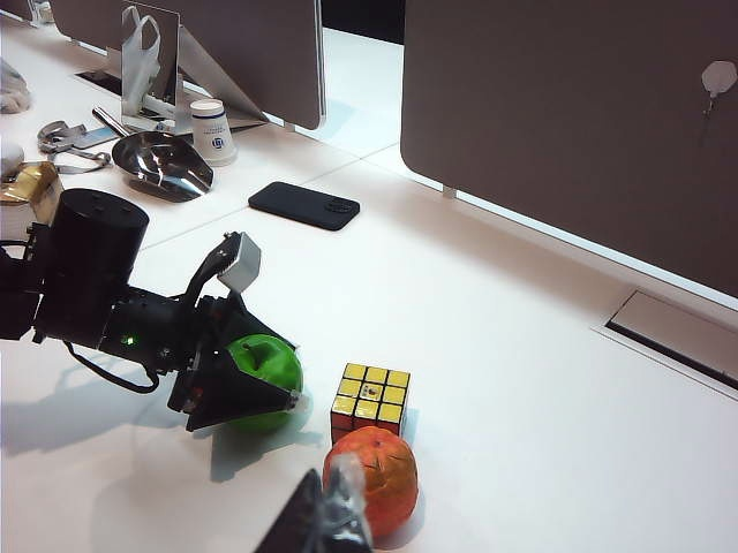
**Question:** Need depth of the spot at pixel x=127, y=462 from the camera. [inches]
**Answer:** 17.6 inches

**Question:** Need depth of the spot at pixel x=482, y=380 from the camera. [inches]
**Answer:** 20.8 inches

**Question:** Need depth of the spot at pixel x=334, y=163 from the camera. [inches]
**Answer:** 37.1 inches

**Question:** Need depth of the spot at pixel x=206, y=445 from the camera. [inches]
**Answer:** 18.2 inches

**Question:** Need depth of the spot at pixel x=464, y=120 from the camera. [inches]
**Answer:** 29.6 inches

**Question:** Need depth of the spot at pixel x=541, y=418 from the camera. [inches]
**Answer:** 19.3 inches

